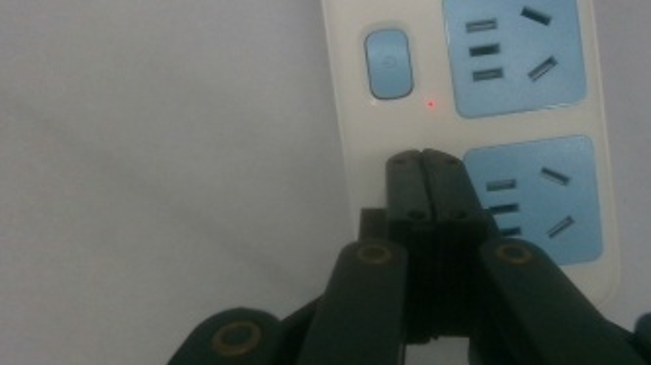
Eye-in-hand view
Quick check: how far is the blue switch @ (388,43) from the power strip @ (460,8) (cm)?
About 2.1 cm, straight-line.
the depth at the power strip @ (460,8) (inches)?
The power strip @ (460,8) sits about 4.4 in away.
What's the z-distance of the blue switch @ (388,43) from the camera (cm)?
About 11.2 cm from the camera.
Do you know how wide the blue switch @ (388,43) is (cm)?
I'd put it at 1.1 cm.
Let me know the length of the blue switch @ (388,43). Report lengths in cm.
Around 1.8 cm long.
